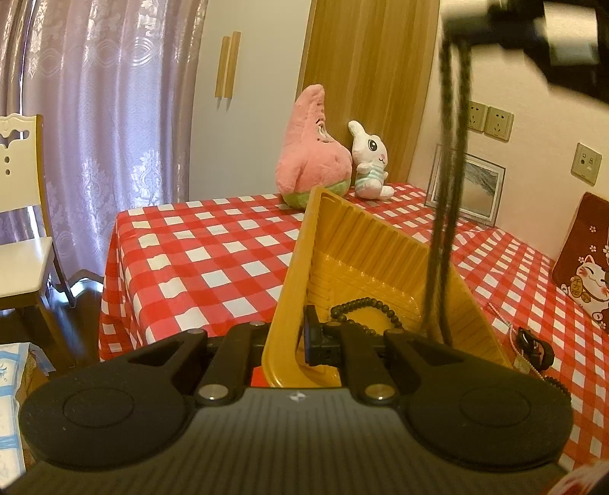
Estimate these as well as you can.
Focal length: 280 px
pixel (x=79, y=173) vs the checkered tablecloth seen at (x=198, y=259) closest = checkered tablecloth seen at (x=198, y=259)
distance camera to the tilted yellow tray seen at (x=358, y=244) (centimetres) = 33
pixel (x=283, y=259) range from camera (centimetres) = 38
